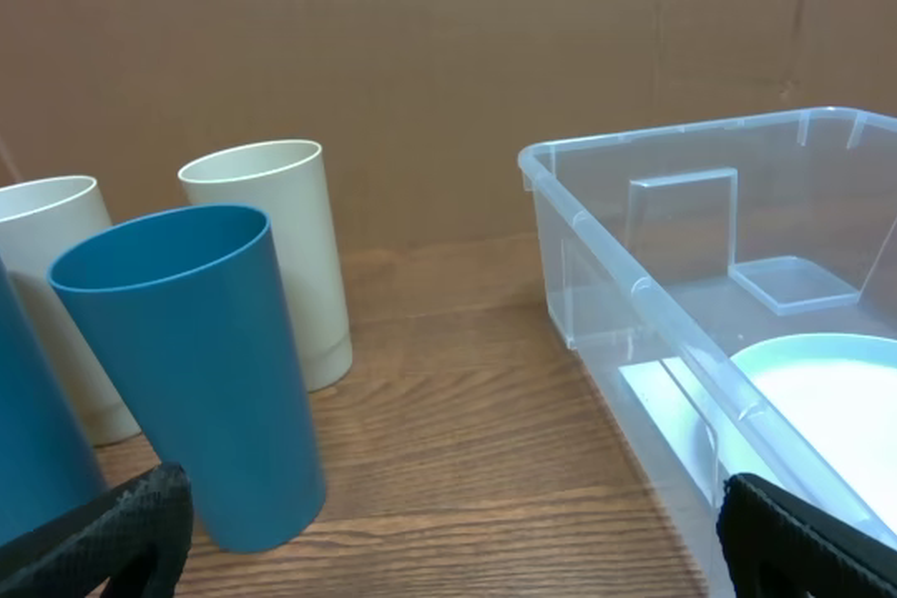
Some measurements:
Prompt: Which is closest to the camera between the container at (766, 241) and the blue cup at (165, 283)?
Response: The blue cup.

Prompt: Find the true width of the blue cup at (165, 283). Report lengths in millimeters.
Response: 76 millimetres.

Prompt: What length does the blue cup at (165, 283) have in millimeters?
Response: 177 millimetres.

